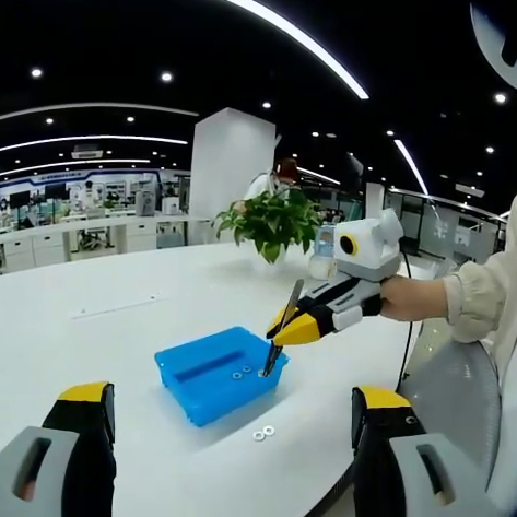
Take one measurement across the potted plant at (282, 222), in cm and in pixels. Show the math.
Real span ≈ 32.8 cm
Opposite edges: (235, 239), (317, 211)
Span in pixels = √((317 - 235)² + (239 - 211)²) = 87 px
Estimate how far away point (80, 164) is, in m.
4.49
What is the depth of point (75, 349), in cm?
35.2
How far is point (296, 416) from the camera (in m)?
0.27
